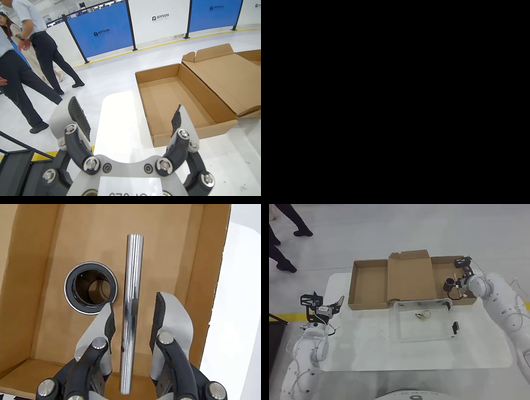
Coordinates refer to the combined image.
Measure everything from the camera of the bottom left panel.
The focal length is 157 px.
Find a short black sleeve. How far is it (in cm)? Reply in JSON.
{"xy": [90, 292], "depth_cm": 21.1}
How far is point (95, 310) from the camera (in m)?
0.149
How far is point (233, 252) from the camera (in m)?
0.230
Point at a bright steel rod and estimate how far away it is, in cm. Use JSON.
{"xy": [132, 310], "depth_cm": 13.0}
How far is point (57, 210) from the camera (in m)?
0.203
